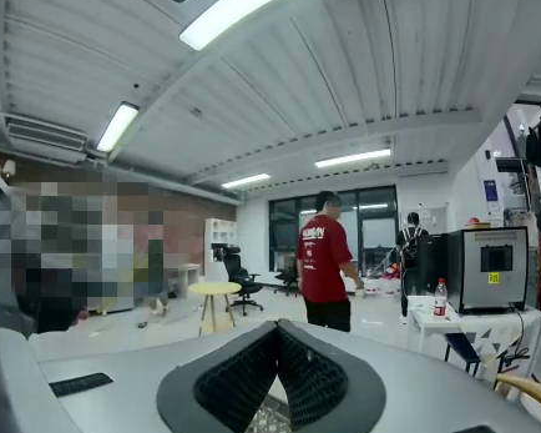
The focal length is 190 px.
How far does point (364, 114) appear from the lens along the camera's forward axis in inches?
87.13

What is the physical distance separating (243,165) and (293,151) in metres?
1.024

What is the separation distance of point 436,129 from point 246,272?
3985 mm

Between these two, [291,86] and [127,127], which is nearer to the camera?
[291,86]

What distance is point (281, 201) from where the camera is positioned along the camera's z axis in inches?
206.09

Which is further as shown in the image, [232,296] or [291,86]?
[232,296]

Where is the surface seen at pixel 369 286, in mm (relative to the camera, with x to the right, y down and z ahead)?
(2087, 1446, 3513)

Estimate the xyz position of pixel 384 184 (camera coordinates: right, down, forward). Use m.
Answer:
(2.588, -0.773, 3.896)

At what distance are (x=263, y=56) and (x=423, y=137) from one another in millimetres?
2710

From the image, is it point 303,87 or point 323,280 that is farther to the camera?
point 303,87

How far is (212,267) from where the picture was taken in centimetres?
458.2

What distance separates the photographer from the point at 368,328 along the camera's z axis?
2096 millimetres

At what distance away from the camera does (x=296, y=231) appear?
4.886 m

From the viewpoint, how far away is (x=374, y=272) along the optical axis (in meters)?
3.734

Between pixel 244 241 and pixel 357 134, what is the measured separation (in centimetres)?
396.4

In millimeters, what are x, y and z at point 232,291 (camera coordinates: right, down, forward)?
(-396, 769, 1833)

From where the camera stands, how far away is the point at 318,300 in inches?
53.75

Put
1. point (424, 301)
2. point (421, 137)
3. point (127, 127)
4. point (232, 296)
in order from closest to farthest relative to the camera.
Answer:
point (424, 301) → point (127, 127) → point (421, 137) → point (232, 296)

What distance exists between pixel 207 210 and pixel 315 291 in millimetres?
4097

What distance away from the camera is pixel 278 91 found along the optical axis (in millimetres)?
1971

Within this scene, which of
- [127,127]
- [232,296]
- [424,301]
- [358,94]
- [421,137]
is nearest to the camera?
[424,301]

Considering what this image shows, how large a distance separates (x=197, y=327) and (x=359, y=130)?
360.5 centimetres

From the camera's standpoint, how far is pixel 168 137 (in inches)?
108.73
